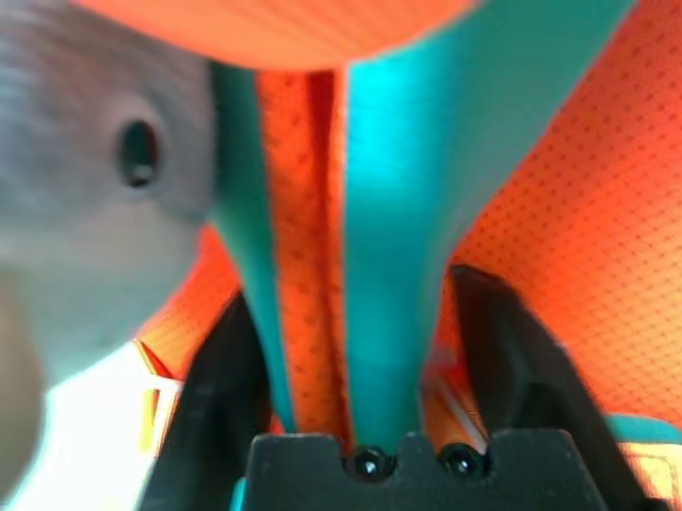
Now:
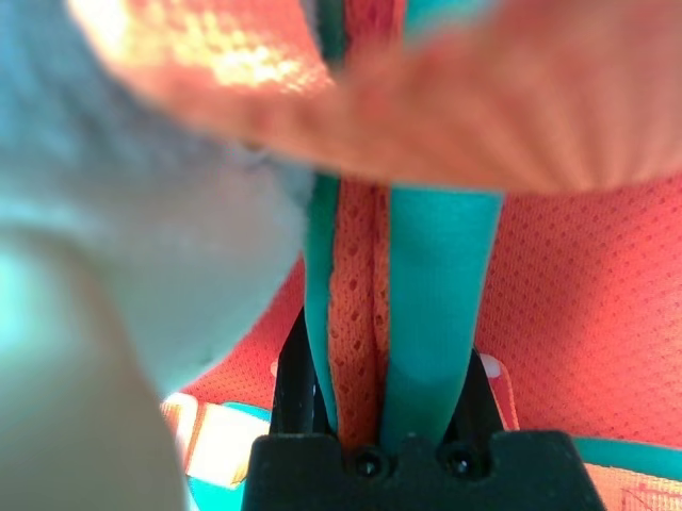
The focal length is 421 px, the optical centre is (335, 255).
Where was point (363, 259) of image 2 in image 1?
moved
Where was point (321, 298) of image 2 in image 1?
moved
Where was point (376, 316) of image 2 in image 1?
moved
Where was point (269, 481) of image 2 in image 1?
on the gripper
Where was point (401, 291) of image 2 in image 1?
moved
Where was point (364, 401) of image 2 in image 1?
moved
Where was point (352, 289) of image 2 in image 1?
moved
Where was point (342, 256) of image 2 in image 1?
moved
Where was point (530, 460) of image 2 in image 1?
on the gripper
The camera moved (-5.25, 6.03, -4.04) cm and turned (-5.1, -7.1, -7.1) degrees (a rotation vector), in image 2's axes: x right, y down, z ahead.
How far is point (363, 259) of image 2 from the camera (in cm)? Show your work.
Match in image 1: it moved, so can't triangulate
Estimated depth ≈ 6.8 cm
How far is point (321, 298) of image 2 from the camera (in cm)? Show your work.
Match in image 1: it moved, so can't triangulate
Estimated depth ≈ 7.2 cm
